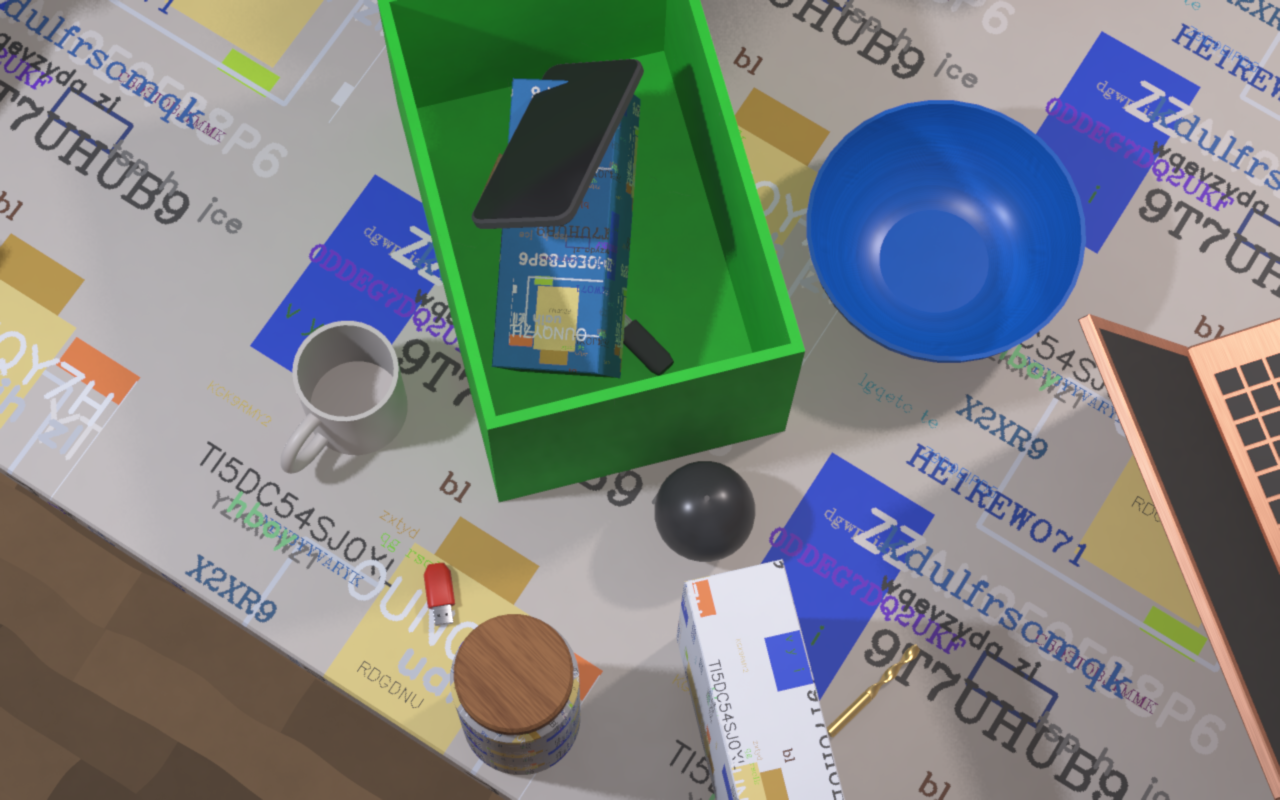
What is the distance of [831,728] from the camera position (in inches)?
61.73

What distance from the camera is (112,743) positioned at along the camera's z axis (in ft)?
7.16

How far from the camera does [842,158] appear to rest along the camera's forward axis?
5.385 feet

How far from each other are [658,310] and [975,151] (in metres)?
0.25

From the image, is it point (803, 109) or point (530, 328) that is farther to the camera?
point (803, 109)

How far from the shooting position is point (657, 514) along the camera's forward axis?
157.2cm

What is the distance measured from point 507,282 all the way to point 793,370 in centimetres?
20.4

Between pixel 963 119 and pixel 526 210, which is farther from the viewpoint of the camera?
pixel 963 119

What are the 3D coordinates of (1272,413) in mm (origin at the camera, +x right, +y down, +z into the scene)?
(428, 9, 1632)

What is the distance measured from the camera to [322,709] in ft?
7.20

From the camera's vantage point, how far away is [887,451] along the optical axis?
1633mm

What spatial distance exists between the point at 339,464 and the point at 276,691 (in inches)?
24.76

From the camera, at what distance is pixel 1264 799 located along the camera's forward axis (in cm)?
156.6

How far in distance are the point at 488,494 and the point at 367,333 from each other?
13.8cm

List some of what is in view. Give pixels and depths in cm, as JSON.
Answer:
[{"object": "mug", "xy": [345, 388], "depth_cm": 163.6}, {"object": "ball", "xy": [704, 511], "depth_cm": 155.0}]

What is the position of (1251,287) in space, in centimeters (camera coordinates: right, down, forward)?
(42.4, -7.8, 167.3)

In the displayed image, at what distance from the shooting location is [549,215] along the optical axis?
1.48 metres

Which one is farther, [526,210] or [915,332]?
[915,332]
